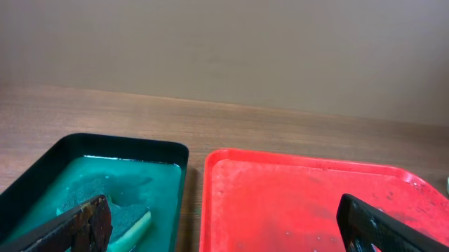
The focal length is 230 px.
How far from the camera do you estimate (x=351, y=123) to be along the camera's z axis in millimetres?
640

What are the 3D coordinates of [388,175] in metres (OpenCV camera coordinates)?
(0.315, 0.096, 0.435)

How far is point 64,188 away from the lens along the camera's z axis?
29.7cm

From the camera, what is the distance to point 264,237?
0.280 meters

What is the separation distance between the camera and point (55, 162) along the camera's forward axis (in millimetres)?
311

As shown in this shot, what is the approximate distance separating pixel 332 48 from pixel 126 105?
534 millimetres

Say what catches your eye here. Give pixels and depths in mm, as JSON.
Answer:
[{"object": "plain beige wall", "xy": [225, 42], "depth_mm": 552}]

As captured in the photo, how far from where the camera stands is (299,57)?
0.587 m

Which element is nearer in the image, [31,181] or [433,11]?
[31,181]

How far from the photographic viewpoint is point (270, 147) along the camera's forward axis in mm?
466

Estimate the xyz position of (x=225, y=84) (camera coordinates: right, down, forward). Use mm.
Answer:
(1, -111, 608)

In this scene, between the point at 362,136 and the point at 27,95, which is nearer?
the point at 27,95

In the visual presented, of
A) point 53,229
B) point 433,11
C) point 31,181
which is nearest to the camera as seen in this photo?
point 53,229

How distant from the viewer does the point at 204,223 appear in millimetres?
274

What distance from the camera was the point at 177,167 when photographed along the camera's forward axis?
14.37 inches

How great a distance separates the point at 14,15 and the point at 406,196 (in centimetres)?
85.3

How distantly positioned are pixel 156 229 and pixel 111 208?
57 millimetres

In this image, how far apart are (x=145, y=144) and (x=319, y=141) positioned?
1.241 feet
